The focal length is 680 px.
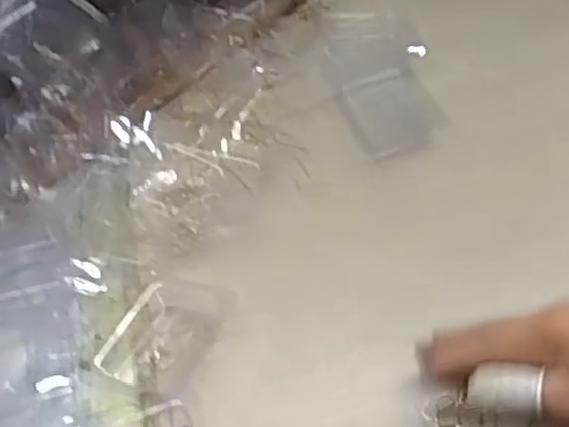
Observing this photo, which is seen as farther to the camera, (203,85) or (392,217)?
(203,85)

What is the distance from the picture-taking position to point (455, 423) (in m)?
0.39

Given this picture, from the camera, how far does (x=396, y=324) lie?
444mm

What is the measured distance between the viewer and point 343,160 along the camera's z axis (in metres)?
0.56

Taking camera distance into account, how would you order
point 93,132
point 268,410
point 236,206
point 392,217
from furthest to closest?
point 93,132, point 236,206, point 392,217, point 268,410

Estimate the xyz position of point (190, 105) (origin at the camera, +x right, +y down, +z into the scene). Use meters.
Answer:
(-0.084, -0.100, 0.666)

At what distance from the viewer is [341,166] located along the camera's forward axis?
56.0 cm

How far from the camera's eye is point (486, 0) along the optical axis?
68.2cm

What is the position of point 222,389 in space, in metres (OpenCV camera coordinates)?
(-0.038, 0.114, 0.448)

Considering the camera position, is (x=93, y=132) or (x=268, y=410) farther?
(x=93, y=132)

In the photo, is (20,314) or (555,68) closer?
(20,314)

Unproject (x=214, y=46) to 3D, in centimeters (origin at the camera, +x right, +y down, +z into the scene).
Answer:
(-6.3, -15.7, 67.4)

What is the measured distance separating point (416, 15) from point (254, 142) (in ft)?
0.73

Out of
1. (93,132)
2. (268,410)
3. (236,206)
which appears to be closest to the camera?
(268,410)

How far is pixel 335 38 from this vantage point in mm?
682

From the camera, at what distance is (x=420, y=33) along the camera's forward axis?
665mm

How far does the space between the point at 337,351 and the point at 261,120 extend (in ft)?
0.86

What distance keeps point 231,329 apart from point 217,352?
0.02 m

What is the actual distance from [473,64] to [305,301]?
302 mm

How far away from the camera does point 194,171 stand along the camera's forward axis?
60.3 centimetres

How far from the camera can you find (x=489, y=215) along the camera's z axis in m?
0.50

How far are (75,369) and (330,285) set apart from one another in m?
0.18

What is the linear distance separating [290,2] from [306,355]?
0.43 meters
